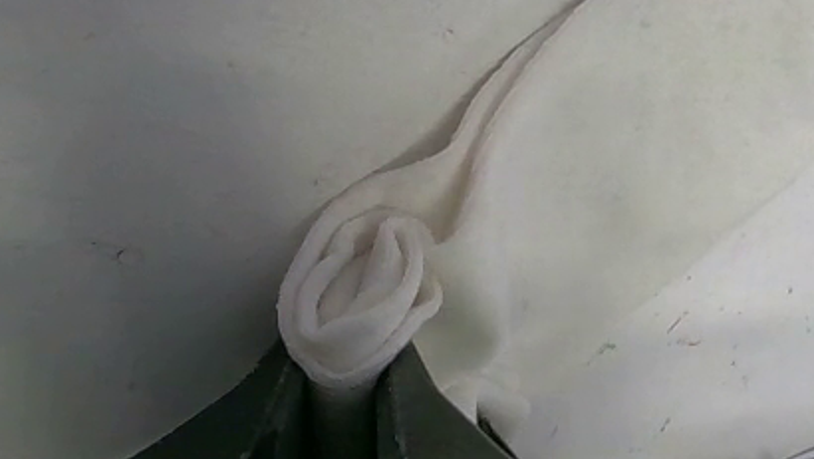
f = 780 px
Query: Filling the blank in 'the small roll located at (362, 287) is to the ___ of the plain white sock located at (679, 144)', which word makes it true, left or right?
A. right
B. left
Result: B
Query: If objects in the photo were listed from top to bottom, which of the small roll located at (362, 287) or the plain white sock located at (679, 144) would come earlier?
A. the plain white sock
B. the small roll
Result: A
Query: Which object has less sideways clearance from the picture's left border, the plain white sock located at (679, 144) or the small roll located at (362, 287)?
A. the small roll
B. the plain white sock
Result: A
